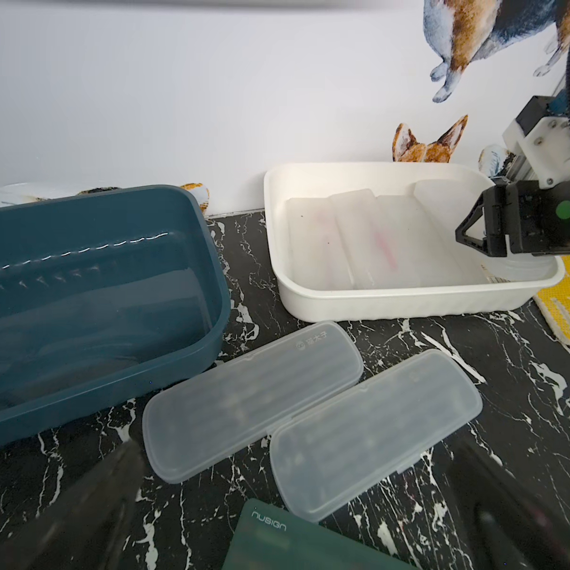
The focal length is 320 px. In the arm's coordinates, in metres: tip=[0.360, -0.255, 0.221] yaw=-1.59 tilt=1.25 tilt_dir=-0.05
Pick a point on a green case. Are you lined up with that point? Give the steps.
Green case: at (276, 541)
Where the gripper would land if it went straight down: (272, 548)
Offset right in the picture ~ 0.003 m
Offset up in the picture ~ 0.004 m
Picture right, in the arm's axes = (cos(yaw), sin(yaw)) = (cos(-1.59), sin(-1.59)) = (-0.019, -1.000)
Picture up, in the arm's axes = (-sin(yaw), cos(yaw)) = (1.000, -0.019)
Move = offset right * picture right + offset up * picture up = 0.003 * (-0.019, -1.000) + 0.004 * (1.000, -0.019) = (0.004, -0.003) m
Goal = tip + move = (0.360, -0.255) + (0.004, -0.003) = (0.364, -0.258) m
Distance to move = sqrt(0.004**2 + (-0.003)**2) = 0.005 m
Lined up (within 0.02 m)? 0.005 < 0.02, so yes
